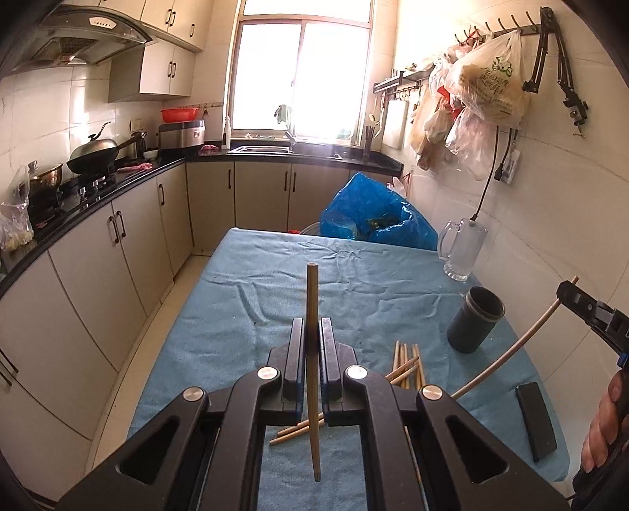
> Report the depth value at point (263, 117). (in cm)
Somewhere near 177.6 centimetres.
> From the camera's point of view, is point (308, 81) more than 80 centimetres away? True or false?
True.
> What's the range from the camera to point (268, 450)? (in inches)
The camera is 8.3 inches from point (268, 450).
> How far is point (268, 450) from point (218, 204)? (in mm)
Straight line: 1579 millimetres.
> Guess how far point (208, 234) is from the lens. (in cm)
166.3 centimetres or so.
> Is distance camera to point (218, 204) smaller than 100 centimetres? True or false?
False.
